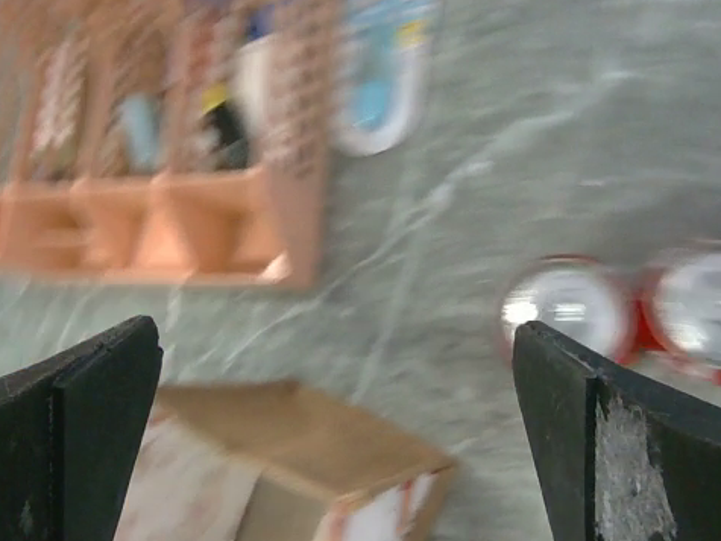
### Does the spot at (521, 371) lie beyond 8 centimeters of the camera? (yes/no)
Yes

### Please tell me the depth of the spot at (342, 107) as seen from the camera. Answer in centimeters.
~47.3 centimeters

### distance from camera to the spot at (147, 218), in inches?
~19.8 inches

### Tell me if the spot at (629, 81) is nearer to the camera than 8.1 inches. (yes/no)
No

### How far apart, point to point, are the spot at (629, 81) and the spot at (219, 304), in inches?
~13.6 inches

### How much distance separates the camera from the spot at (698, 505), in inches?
~2.8 inches

